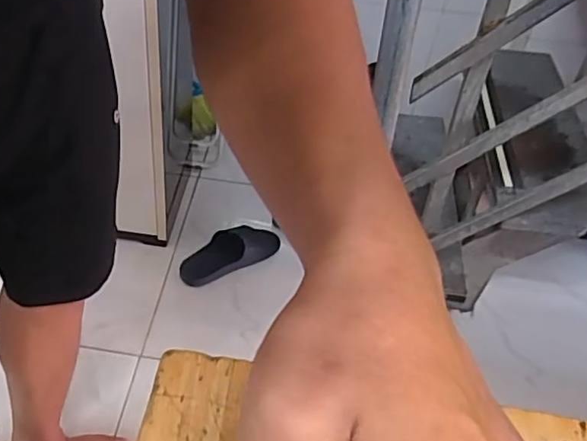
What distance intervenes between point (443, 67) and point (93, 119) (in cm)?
47.2

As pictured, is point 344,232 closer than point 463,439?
No

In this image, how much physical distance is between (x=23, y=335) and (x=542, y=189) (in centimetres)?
79.7

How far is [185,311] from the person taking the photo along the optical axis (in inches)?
50.32

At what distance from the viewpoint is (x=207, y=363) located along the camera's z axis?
0.368 metres

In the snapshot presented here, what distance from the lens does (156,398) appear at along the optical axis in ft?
1.137

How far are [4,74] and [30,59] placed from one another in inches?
1.08

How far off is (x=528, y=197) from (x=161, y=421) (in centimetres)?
78.9

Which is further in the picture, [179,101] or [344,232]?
[179,101]

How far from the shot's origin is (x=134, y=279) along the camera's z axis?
1.308 m

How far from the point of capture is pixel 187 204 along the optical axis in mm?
1519

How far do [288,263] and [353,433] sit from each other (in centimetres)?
126.3

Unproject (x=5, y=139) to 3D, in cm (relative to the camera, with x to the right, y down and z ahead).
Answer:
(-26.2, -7.3, 51.2)

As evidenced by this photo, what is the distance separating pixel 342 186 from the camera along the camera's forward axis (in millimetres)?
220

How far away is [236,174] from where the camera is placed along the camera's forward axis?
1595mm

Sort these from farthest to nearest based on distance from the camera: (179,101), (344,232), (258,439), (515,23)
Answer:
(179,101) → (515,23) → (344,232) → (258,439)

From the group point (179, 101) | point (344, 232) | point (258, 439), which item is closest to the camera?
point (258, 439)

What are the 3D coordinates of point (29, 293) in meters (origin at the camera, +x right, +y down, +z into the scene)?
(-0.319, 0.088, 0.672)

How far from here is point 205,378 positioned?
1.185 feet

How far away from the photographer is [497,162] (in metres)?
1.084

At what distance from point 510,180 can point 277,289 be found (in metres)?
0.562

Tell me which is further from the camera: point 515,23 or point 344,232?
point 515,23

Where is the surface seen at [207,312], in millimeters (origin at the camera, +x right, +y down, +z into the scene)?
(-197, 206, 1288)
